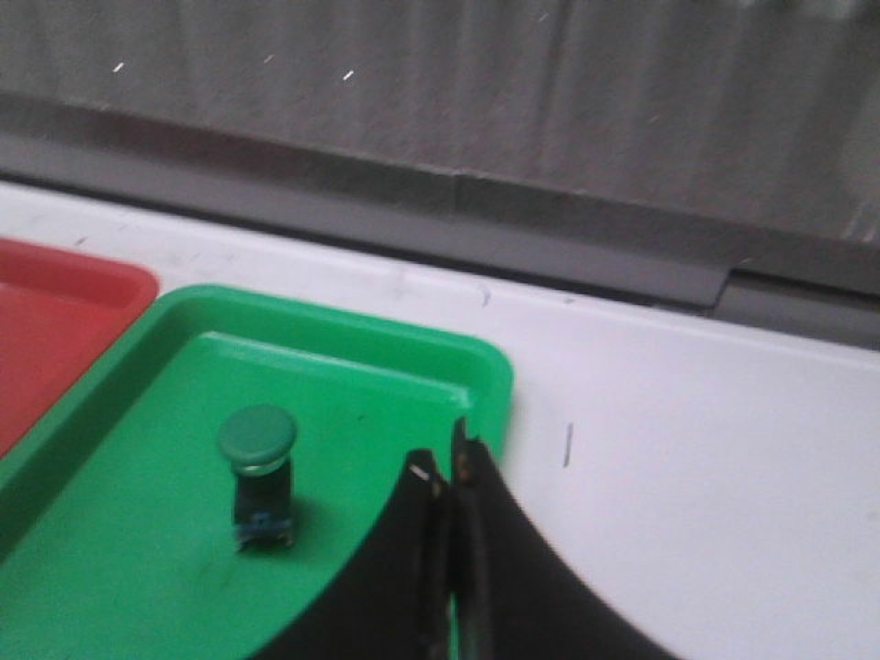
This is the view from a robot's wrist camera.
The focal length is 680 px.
Q1. To slide the red tray located at (69, 303) toward the centre of the photo, which side of it should you push on, right or left? Return JSON.
A1. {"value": "left"}

Q2. To protect a centred gripper from the red tray located at (69, 303), on which side should a bumper pad go, left or right? Return JSON.
A2. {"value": "left"}

